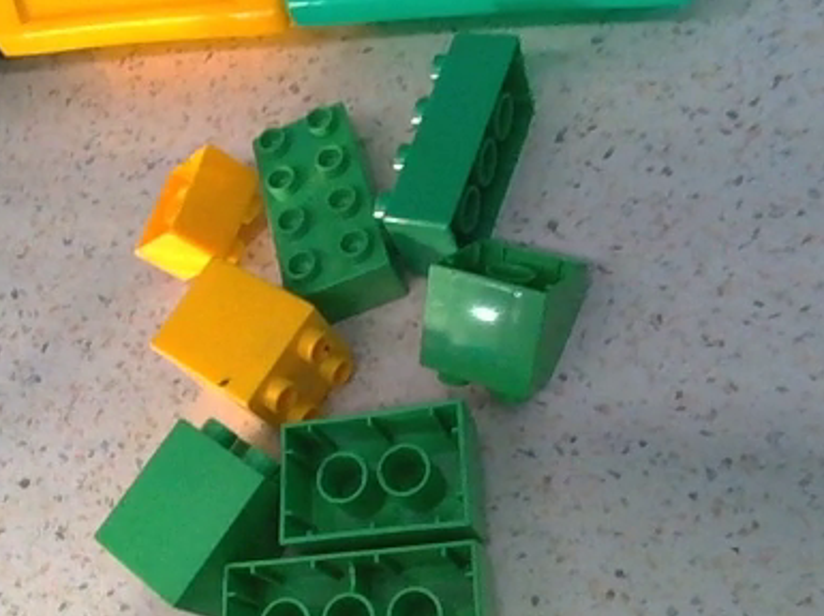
Assess: is the green lego at [334, 255] narrow enough for a finger spread of 59mm? -> Yes
if the fingers only open to 60mm, is the yellow lego at [260, 345] too wide for them? -> No
what's the camera-frame offset from the yellow lego at [260, 345] to the green lego at [334, 255] (left/right, up/down, forward/back)? (in millimetres) A rough figure will do. -> 19mm right, 27mm up, 18mm forward
